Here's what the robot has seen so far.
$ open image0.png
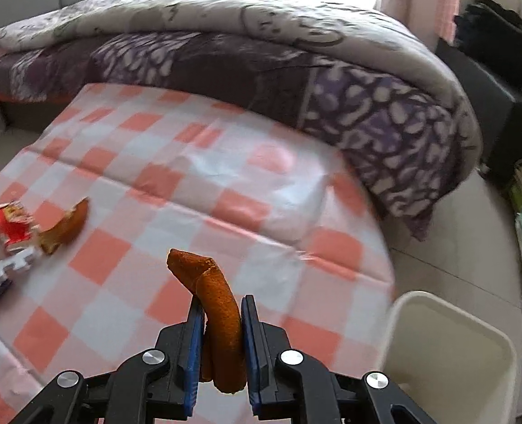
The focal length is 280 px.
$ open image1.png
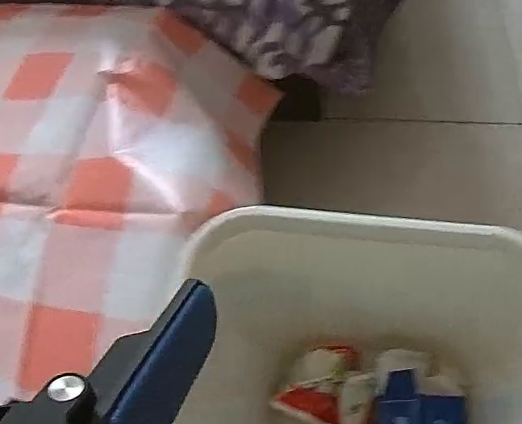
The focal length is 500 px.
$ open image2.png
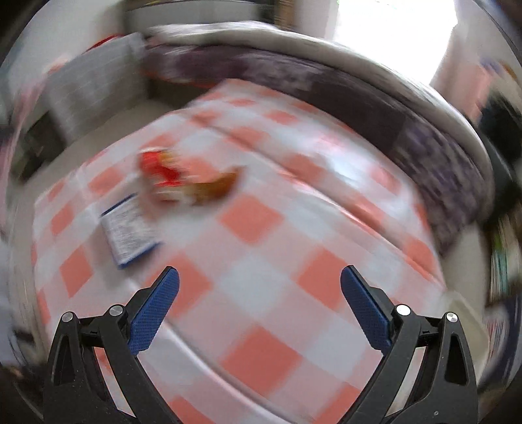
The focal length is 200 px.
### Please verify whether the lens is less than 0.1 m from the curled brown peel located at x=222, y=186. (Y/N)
N.

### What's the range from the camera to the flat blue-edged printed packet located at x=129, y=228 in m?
0.197 m.

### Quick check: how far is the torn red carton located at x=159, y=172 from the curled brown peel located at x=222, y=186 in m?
0.084 m.

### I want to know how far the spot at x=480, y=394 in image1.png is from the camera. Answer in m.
0.379 m.

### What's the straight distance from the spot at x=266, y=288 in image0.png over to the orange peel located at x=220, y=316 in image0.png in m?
0.164 m.

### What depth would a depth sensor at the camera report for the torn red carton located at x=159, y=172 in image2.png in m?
0.225 m.

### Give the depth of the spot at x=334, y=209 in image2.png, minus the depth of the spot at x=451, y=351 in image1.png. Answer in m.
-0.118 m.

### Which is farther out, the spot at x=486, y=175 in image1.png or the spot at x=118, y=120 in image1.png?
The spot at x=486, y=175 in image1.png.

